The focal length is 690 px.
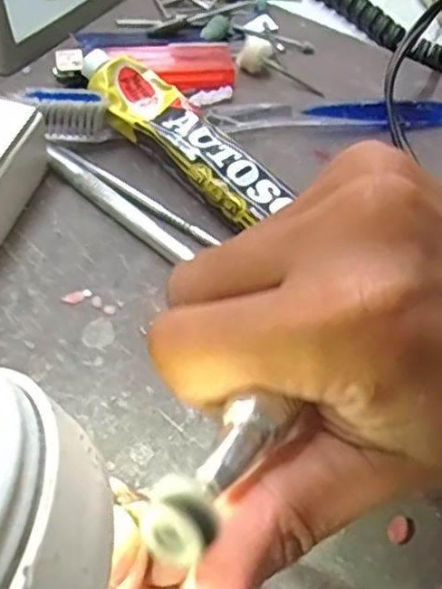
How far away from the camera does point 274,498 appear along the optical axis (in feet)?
0.45

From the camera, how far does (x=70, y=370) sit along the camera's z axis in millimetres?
221

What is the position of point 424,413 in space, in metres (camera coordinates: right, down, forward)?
(0.041, 0.024, 0.144)

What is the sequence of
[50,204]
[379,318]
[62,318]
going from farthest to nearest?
[50,204] > [62,318] > [379,318]

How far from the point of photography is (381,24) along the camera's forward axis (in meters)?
0.34

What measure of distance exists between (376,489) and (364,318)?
0.04 metres

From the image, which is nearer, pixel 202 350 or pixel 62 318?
pixel 202 350

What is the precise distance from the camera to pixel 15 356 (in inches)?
8.70

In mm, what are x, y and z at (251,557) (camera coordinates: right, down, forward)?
(5, 47, 127)

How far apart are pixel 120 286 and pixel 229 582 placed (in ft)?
0.44

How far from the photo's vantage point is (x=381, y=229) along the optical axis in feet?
0.46

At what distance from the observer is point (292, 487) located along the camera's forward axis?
0.464 feet

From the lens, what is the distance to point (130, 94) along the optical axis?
0.898 feet

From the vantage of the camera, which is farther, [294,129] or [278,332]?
[294,129]

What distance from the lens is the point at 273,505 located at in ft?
0.45

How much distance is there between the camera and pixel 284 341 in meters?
0.14

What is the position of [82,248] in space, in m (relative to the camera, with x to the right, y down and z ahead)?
(-0.050, -0.017, 0.250)

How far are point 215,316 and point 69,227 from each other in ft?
0.40

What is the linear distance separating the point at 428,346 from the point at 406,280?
0.045 feet

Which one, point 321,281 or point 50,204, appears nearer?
point 321,281

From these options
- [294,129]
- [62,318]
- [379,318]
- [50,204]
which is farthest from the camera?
[294,129]
